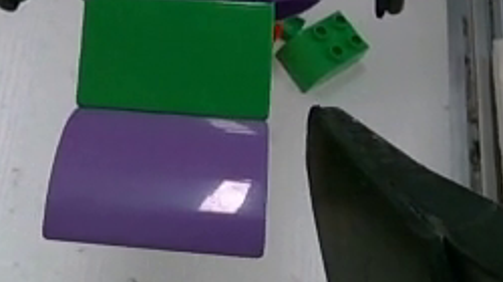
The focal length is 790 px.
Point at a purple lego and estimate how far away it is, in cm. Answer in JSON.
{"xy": [165, 182], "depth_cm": 11.4}
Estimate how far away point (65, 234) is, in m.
0.112
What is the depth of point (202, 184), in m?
0.114
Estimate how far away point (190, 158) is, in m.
0.117
